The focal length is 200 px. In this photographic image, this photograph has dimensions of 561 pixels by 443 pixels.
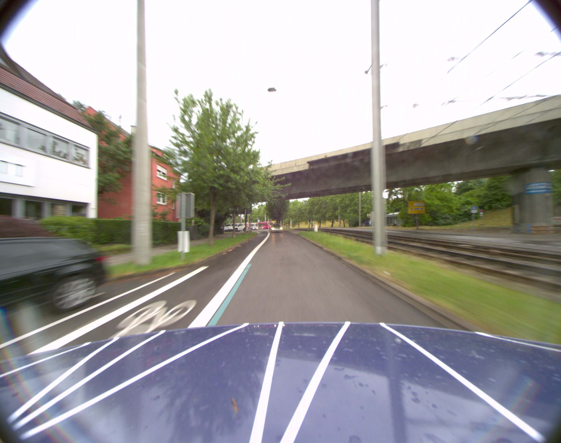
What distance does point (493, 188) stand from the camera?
42.2 meters

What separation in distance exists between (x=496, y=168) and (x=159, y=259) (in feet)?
94.9

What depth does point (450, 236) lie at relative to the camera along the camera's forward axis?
21.7 metres

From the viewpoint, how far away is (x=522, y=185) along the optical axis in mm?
19219

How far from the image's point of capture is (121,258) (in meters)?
9.67

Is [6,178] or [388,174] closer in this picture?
[6,178]

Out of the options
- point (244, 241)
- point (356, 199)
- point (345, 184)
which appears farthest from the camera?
point (356, 199)

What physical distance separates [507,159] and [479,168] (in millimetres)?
1934

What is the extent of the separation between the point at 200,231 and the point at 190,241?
218cm

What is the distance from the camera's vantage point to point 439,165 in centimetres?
2118

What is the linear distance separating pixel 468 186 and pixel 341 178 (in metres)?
45.1

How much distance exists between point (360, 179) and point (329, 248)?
18.5 meters

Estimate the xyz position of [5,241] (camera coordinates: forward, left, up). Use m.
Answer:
(6.54, 9.15, -0.61)

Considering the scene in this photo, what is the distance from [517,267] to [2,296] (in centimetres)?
1278

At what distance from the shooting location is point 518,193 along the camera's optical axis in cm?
1990

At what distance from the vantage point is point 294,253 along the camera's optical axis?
1065 centimetres

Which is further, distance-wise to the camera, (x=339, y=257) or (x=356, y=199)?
(x=356, y=199)

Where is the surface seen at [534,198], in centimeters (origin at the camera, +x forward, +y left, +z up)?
(1853, -2377, 238)

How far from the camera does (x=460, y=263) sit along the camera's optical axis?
25.4 feet

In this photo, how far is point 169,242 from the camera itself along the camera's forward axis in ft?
47.2

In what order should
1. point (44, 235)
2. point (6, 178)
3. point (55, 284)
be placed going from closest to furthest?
point (55, 284)
point (44, 235)
point (6, 178)

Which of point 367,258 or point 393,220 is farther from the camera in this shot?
point 393,220

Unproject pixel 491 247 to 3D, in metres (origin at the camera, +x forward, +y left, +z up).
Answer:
(12.28, -13.10, -1.48)
